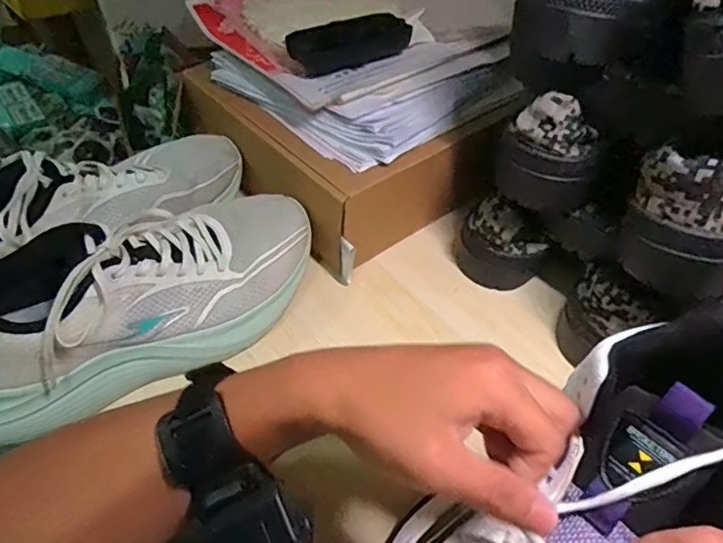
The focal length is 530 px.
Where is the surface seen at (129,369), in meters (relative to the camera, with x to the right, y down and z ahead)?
(-0.159, 0.067, 0.359)

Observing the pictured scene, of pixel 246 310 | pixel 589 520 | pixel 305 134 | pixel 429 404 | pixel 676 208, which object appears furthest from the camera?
pixel 305 134

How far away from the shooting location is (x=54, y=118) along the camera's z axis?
116.9 cm

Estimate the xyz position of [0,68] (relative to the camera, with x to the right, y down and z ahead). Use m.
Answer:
(-0.879, -0.494, 1.254)

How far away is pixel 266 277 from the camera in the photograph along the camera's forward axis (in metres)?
0.402

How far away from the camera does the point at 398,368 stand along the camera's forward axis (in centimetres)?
25.7

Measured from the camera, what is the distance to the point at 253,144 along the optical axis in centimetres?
49.7

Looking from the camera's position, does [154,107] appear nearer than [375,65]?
No

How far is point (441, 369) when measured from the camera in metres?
0.250

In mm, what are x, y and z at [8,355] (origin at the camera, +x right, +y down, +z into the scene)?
(-212, 50, 309)

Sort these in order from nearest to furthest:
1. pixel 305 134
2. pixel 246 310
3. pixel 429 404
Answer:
pixel 429 404 → pixel 246 310 → pixel 305 134

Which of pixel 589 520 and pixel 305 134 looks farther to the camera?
pixel 305 134

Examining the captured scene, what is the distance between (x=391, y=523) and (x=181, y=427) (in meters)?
0.149

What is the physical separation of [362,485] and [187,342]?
0.510 ft

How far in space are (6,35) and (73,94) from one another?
0.964ft

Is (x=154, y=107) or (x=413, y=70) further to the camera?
(x=154, y=107)

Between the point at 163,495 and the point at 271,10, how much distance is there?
0.460 meters

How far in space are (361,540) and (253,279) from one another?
0.630 ft

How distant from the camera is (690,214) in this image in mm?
305

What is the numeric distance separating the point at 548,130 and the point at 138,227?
28.5cm

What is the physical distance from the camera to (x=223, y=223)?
1.381ft

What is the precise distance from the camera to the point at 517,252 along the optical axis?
0.437 meters

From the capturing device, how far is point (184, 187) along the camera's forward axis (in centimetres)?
44.8
